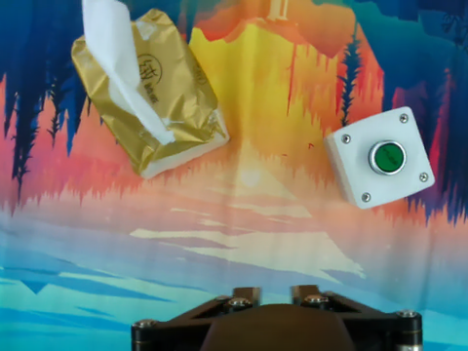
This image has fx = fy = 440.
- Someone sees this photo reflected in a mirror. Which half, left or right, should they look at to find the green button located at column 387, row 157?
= left
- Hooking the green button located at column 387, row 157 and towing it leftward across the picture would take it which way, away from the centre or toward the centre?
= toward the centre
